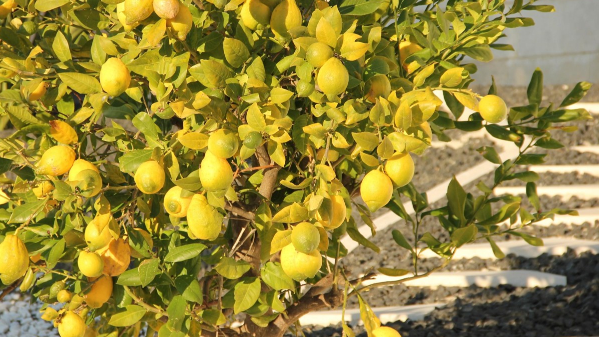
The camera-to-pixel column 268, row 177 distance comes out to 1.82m.
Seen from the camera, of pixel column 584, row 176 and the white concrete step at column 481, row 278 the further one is pixel column 584, row 176.
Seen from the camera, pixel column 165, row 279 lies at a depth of 1.77m.
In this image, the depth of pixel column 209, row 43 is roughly 1.66m.
